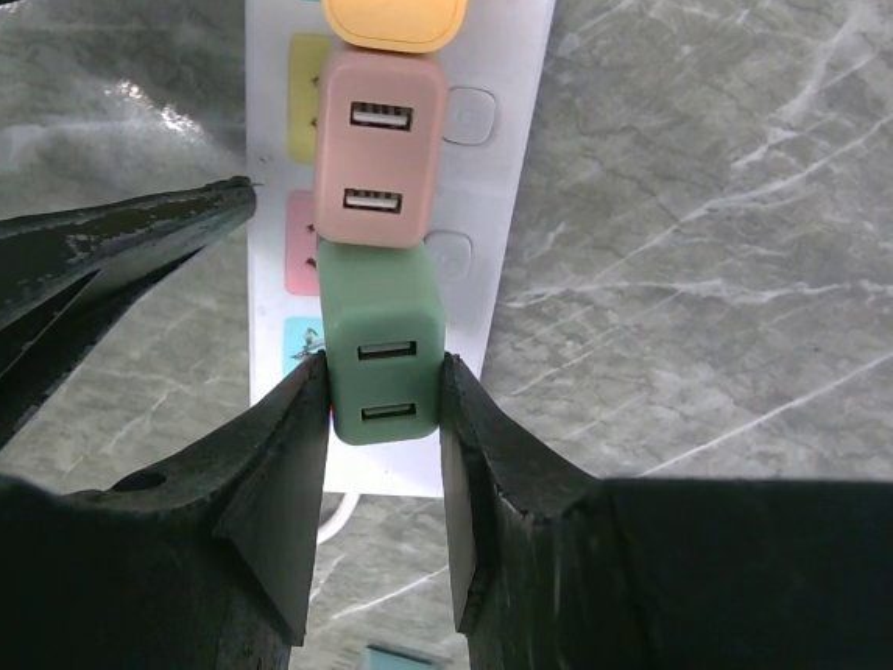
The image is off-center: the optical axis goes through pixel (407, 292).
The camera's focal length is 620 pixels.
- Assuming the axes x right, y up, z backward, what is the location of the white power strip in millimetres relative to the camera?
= 23, 60, -160
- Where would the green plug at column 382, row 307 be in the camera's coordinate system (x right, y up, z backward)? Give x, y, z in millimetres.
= -5, -3, -126
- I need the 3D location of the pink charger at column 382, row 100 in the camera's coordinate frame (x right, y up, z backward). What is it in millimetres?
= -5, 38, -120
